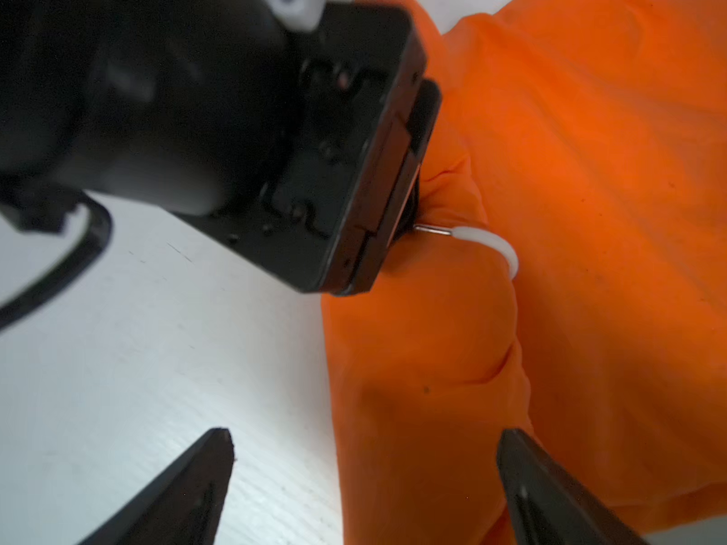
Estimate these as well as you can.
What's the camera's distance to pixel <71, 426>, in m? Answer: 0.151 meters
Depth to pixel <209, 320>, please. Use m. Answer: 0.168 meters
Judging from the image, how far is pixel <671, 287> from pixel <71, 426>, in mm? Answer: 344 millimeters
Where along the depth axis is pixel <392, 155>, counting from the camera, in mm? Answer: 80 millimeters
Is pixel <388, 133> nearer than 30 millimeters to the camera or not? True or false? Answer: False
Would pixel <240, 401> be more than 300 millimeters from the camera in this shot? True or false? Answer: False
